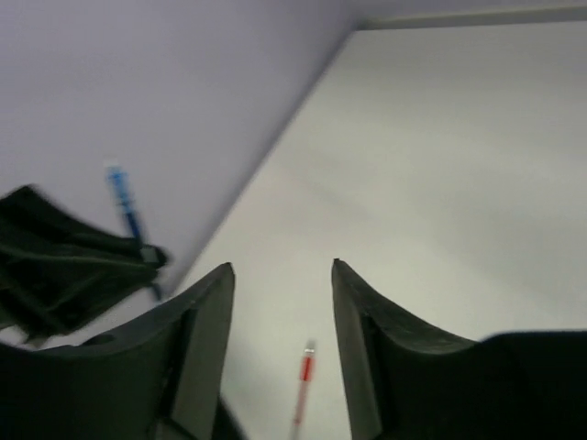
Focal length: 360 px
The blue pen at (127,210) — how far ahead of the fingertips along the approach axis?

3.0 in

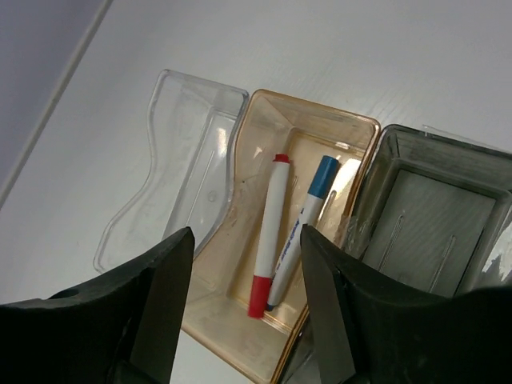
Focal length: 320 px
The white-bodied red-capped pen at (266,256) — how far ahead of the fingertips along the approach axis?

1.4 in

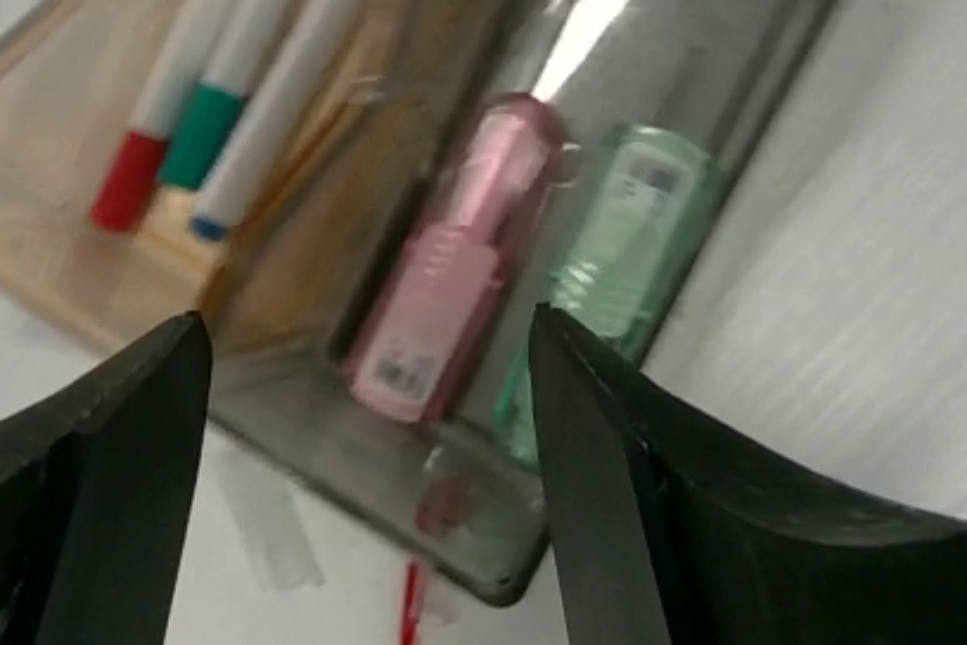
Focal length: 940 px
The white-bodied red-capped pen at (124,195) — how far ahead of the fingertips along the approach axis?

3.6 in

